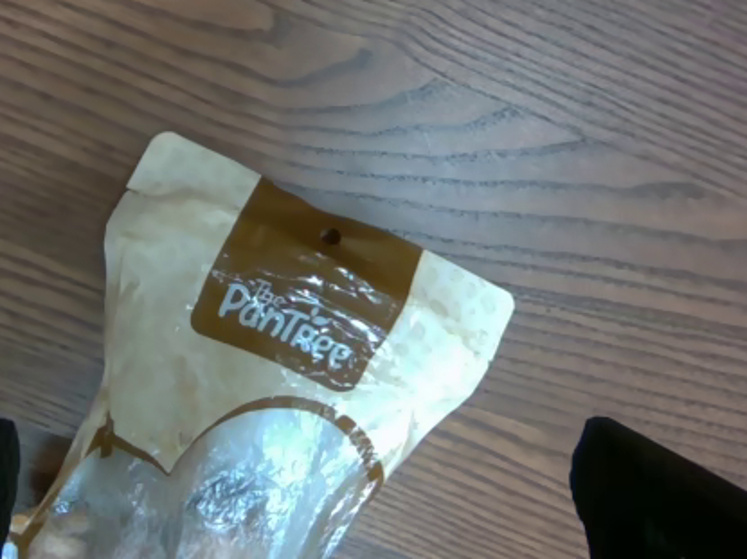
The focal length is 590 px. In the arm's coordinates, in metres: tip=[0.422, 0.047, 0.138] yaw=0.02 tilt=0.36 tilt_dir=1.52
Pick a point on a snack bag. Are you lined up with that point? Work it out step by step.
Snack bag: at (288, 362)
Spot straight below the gripper: (279, 297)
Gap right in the picture: about 0.003 m
Gap up in the picture: about -0.025 m
Picture right, in the arm's axes = (cos(yaw), sin(yaw)) = (cos(0.02), sin(0.02)) = (1.000, 0.020)
Picture up, in the arm's axes = (-sin(yaw), cos(yaw)) = (-0.020, 1.000)
Move = gap right * picture right + gap up * picture up = 0.003 * (1.000, 0.020) + (-0.025) * (-0.020, 1.000) = (0.004, -0.025) m
New position = tip + move = (0.422, 0.047) + (0.004, -0.025) = (0.426, 0.022) m
Length of the move = sqrt(0.004^2 + (-0.025)^2) = 0.025 m
Lined up (within 0.02 m)? 0.025 >= 0.02, so no
